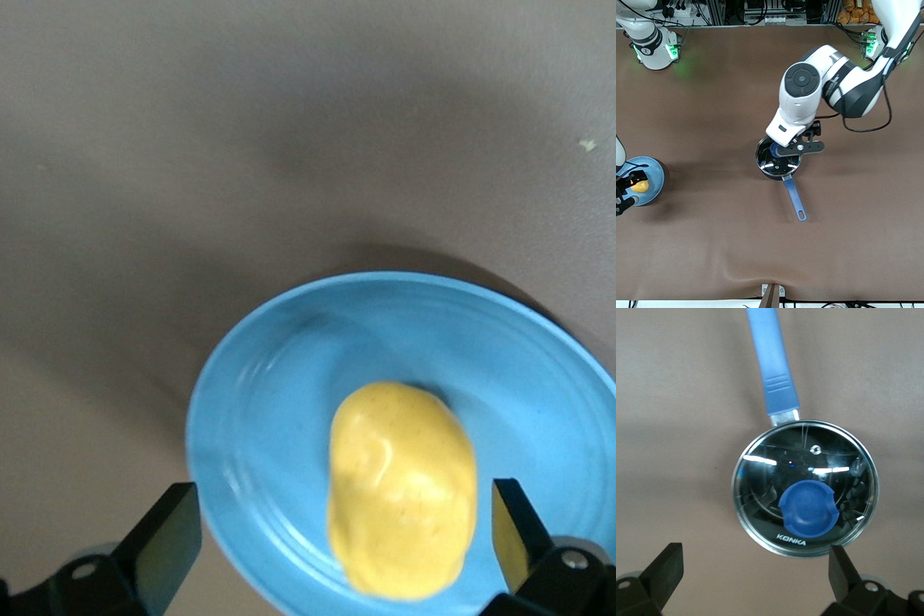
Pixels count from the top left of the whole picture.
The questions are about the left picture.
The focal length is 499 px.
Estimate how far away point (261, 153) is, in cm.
20.2
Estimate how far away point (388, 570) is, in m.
0.182
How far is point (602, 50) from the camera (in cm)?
16.4
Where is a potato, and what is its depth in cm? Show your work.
Pixel: (400, 489)
Endpoints: (329, 488), (477, 494)
Size in the image = sqrt((477 - 329)^2 + (494 - 488)^2) = 148 px
Physical size ≈ 5.5 cm
Depth = focal length * physical size / size in the image = 499 * 5.5 / 148 = 18.5 cm
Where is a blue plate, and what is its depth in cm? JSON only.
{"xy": [569, 385], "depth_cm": 19.3}
